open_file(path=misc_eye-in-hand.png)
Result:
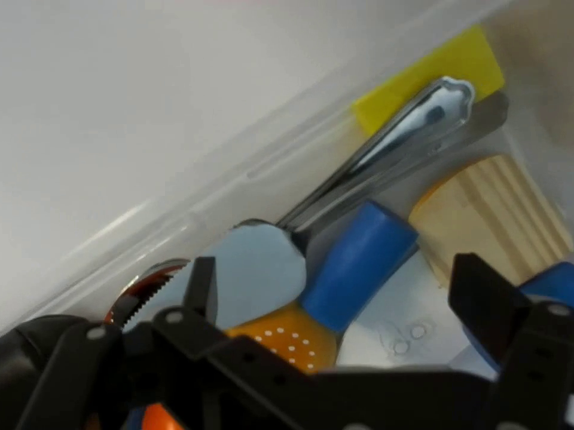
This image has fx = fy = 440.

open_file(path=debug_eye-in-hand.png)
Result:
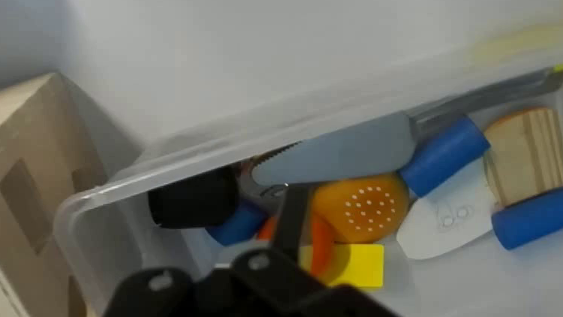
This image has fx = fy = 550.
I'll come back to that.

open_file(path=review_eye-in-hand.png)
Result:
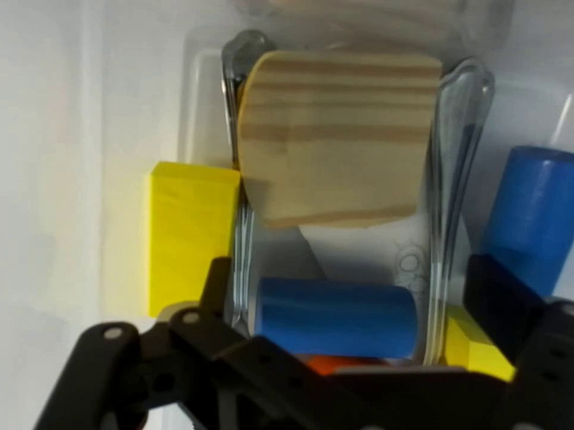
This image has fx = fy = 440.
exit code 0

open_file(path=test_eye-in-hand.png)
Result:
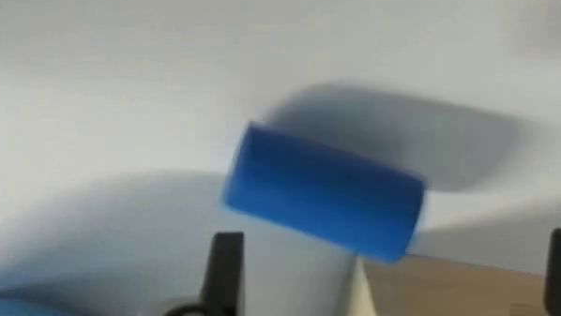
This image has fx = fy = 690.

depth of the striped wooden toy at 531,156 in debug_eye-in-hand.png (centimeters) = 39.1
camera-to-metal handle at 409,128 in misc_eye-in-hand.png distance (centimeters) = 20.6
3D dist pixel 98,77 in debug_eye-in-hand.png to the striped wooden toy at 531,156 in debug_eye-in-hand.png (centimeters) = 30.2
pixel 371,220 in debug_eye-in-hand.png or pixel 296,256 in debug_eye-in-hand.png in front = pixel 296,256 in debug_eye-in-hand.png
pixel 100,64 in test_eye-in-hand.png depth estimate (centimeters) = 22.5
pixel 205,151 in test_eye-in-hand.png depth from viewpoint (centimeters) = 24.3
